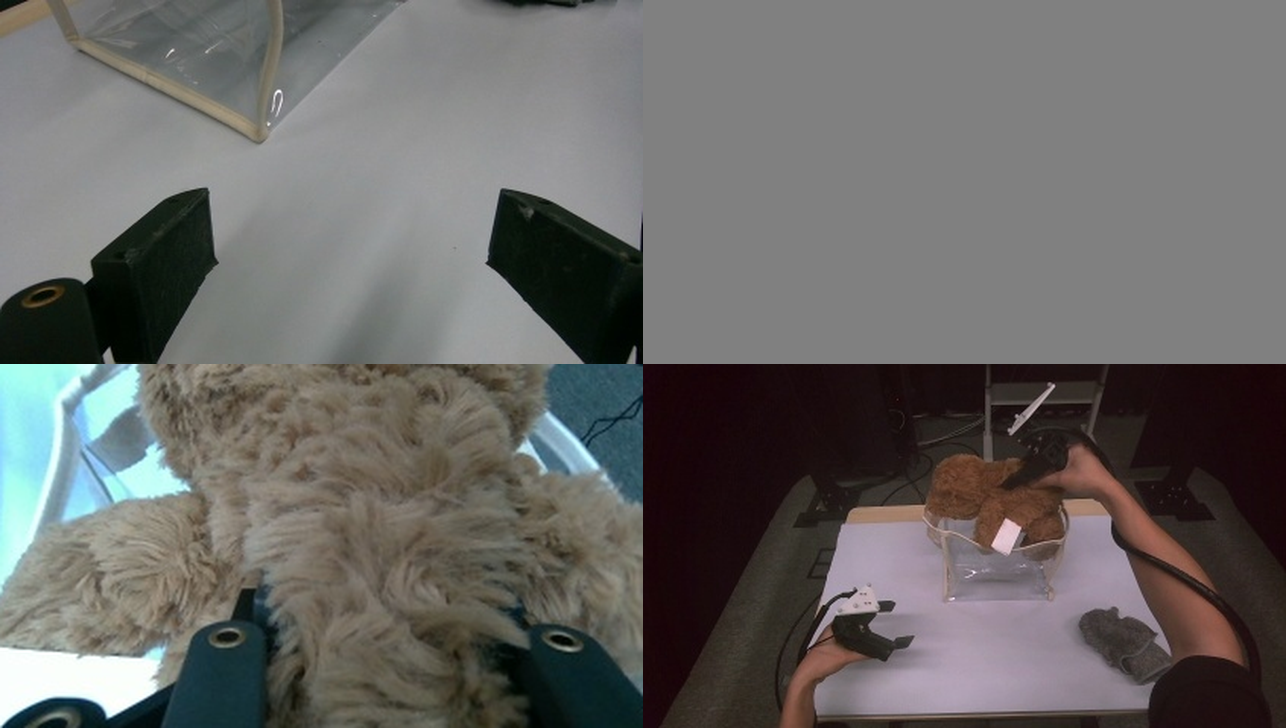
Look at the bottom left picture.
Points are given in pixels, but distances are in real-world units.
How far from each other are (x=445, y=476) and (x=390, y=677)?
3.8 cm

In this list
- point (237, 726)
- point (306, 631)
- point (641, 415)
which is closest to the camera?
point (237, 726)

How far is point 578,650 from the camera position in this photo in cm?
7.0

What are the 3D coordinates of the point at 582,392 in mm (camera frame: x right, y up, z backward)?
(745, 438, -1288)

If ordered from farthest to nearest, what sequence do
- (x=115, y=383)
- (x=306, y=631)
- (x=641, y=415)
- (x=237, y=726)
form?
(x=641, y=415), (x=115, y=383), (x=306, y=631), (x=237, y=726)

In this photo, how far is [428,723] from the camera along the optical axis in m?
0.069

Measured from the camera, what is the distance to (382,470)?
8.6 cm

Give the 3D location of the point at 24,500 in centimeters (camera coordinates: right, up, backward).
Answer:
(-25.1, 3.9, -38.4)

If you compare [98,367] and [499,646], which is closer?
[499,646]

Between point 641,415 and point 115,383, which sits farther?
point 641,415

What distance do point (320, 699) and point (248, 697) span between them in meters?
0.014

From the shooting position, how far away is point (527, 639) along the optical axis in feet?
0.241

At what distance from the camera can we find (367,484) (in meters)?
0.086

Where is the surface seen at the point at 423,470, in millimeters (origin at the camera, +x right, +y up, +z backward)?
(19, 14, -86)

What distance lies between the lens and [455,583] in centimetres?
7.9

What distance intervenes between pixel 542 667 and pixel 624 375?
159.5cm

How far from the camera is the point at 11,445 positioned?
401 millimetres

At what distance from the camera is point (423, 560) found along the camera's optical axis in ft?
0.263

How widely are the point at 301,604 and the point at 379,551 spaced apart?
16 millimetres

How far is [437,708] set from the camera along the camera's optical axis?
7.1 cm

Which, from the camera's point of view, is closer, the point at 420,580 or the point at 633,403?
the point at 420,580

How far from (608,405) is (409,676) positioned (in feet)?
4.929

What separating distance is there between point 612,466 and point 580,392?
241 mm
